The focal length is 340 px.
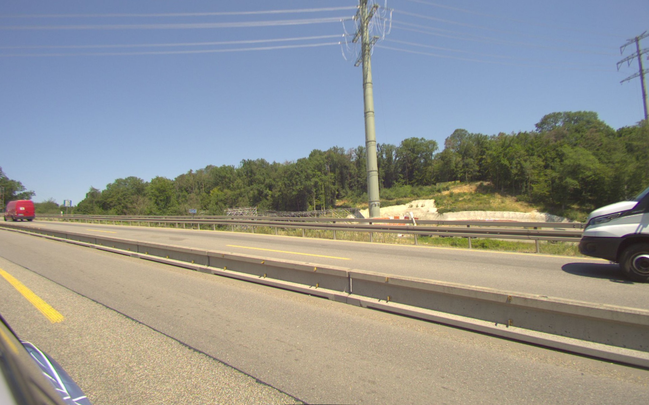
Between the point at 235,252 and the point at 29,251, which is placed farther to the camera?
the point at 29,251

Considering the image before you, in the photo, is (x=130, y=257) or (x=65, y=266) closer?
(x=65, y=266)

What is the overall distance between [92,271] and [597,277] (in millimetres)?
11098

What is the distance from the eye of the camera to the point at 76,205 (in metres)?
44.2

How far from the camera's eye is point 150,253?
9.82 meters

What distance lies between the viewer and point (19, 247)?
47.0 ft

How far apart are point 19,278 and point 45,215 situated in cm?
5157

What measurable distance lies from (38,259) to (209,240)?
6.21 m

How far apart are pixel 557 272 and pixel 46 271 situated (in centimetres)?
1181

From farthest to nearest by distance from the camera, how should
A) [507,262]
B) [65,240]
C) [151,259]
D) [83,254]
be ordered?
[65,240], [83,254], [151,259], [507,262]

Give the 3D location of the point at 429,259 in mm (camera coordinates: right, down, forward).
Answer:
(2989, 1540, 9156)

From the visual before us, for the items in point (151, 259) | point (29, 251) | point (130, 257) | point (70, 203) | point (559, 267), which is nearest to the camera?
point (559, 267)

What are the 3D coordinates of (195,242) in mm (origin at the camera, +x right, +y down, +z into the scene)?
(-5386, 1757, 14642)

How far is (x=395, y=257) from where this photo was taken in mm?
9631

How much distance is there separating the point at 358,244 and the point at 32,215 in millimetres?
48501

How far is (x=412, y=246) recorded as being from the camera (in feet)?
39.8

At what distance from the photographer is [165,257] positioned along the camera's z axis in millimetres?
9095

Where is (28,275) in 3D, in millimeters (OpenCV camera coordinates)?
(-6784, 1680, 7873)

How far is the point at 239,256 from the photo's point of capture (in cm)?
1040

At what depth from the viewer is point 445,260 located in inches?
352

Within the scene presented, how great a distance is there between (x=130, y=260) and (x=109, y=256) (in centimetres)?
140

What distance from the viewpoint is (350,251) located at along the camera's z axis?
36.1 feet
